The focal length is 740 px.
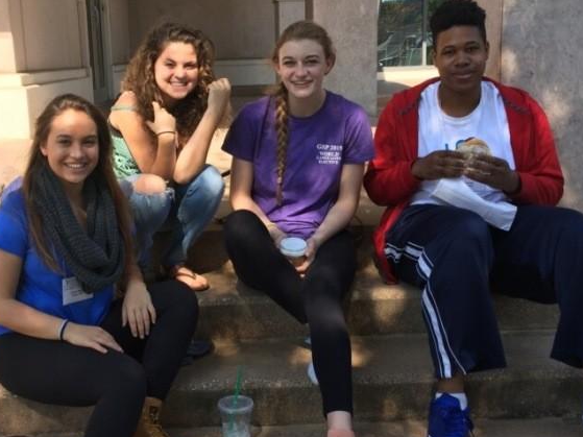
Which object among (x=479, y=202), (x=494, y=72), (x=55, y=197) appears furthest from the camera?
(x=494, y=72)

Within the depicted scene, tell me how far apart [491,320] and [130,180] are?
145 centimetres

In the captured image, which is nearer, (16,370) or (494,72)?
(16,370)

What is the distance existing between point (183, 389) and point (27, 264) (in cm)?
76

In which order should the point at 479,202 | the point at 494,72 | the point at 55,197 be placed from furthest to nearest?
the point at 494,72 → the point at 479,202 → the point at 55,197

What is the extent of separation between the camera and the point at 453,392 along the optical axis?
2.55 meters

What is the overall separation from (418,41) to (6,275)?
16.2 m

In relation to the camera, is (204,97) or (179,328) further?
(204,97)

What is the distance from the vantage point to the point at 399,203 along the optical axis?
9.96 ft

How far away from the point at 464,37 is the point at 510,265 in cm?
85

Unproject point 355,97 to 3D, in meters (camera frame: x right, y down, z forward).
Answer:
(0.64, -1.24, 7.72)

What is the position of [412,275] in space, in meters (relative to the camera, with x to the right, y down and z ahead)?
(0.47, 0.23, 2.98)

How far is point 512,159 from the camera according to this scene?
2.95 meters

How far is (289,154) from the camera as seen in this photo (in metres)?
3.05

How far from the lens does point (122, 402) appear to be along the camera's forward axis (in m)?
2.22

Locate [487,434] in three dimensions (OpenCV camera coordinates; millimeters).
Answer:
(708, 785, 2763)

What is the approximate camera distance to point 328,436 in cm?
245

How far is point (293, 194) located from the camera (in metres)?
3.06

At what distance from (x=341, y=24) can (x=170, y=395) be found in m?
5.57

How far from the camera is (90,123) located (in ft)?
7.82

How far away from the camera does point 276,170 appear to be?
10.0ft

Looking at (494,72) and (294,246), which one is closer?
(294,246)

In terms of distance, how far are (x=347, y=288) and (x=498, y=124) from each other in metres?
0.86
